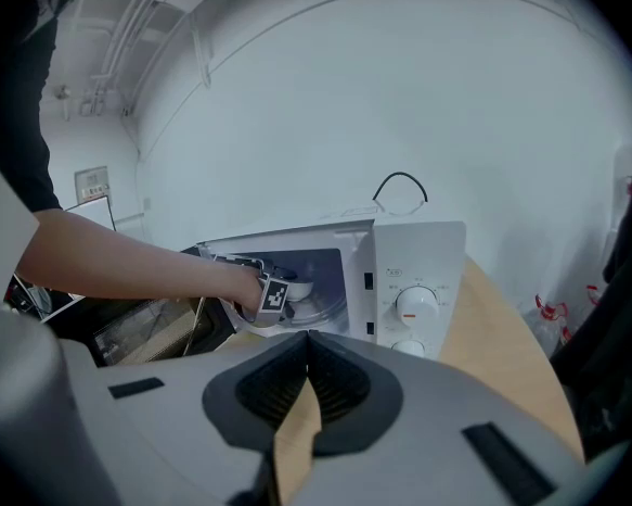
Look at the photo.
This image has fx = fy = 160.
Range to the surface at 384,131? 38.2 cm
Range to the surface at 336,327? 28.6 cm
Range to the surface at 386,228? 12.7 cm
Range to the surface at 342,307? 32.6 cm
